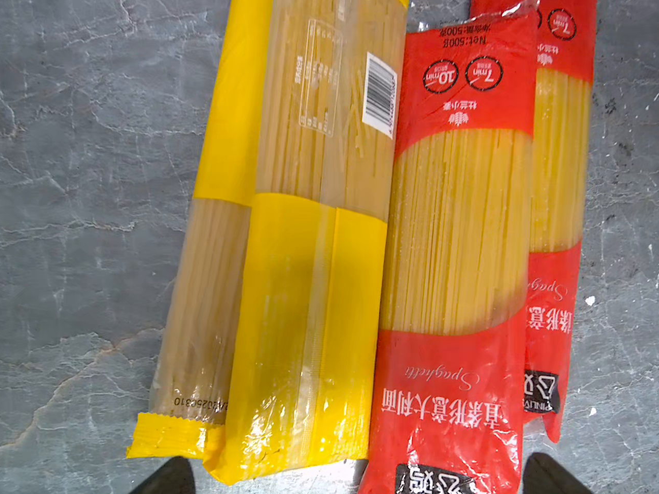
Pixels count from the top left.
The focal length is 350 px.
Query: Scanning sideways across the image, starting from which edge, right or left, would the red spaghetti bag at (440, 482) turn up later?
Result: Left.
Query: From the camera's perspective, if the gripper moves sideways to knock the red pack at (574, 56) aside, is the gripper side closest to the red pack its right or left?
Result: Right.
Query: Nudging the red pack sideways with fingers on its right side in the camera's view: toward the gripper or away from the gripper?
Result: Toward the gripper.
